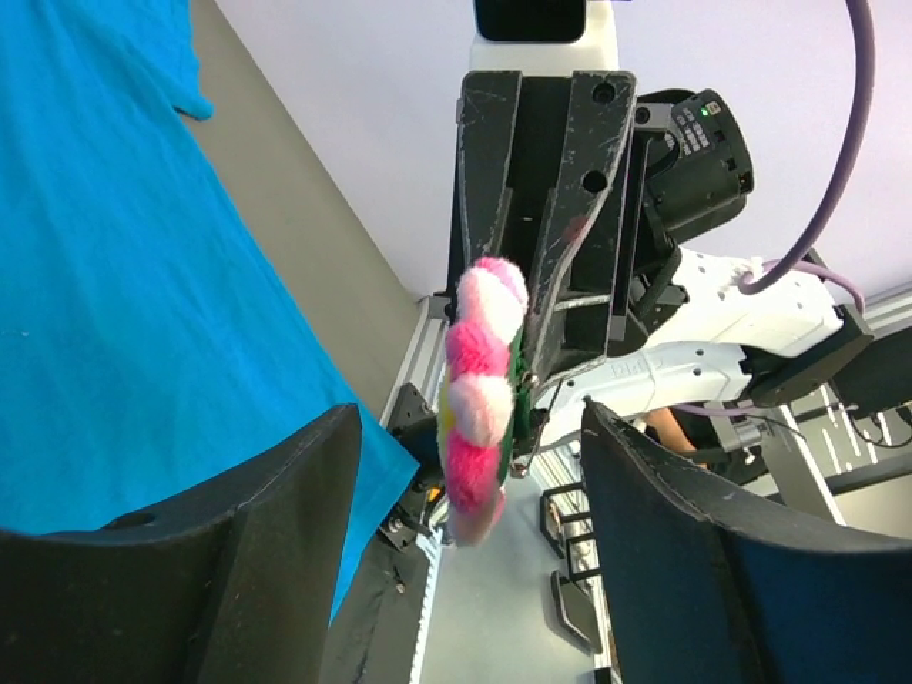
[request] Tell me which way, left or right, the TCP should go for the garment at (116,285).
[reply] Left.
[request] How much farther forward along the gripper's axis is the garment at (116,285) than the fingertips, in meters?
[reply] 0.162 meters.
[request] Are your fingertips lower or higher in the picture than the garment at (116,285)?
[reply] Lower.
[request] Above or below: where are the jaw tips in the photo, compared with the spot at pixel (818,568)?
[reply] Above.
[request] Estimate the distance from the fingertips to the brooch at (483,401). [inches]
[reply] 1.8 inches.
